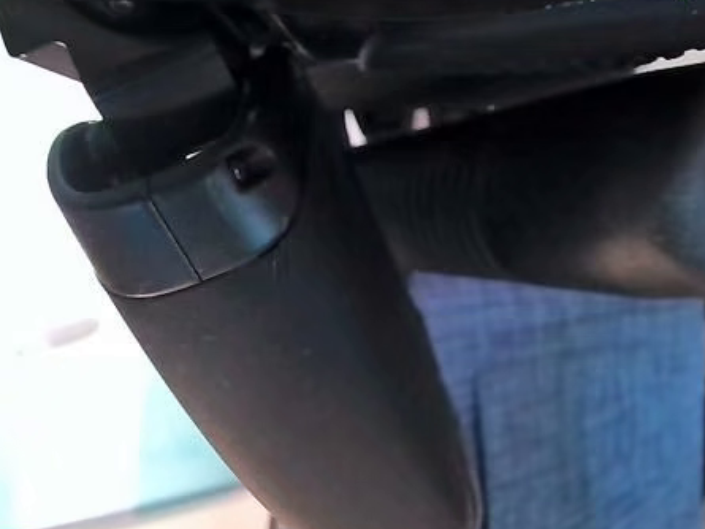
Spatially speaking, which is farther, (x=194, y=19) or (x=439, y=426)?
(x=439, y=426)

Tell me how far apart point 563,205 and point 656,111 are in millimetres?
20

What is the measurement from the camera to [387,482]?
0.07 m

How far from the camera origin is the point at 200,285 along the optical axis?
6.3 centimetres

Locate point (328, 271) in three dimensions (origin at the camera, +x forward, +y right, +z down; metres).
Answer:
(0.065, -0.003, 0.001)

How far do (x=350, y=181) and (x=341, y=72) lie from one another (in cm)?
1.9

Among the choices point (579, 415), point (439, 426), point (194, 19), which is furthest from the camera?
point (579, 415)

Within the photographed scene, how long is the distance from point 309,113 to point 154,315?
34mm

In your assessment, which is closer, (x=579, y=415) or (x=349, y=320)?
(x=349, y=320)

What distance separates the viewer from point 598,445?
0.28m

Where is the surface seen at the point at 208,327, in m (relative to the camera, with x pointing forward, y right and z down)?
(0.065, -0.019, 0.008)

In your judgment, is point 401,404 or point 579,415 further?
point 579,415

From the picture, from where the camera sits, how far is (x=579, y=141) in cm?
7.5

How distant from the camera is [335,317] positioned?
67 millimetres

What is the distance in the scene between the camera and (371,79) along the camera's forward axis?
78mm

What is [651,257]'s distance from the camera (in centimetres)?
7.4

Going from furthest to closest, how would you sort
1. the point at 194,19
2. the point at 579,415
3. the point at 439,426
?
1. the point at 579,415
2. the point at 439,426
3. the point at 194,19

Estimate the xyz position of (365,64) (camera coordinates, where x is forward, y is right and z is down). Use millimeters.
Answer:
(67, 2, -28)

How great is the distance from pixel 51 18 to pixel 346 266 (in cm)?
4.4

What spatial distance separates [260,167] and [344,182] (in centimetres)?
1.4

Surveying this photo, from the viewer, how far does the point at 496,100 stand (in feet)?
0.28

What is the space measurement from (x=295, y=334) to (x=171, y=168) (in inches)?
1.03

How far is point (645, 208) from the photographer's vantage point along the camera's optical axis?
0.07 m
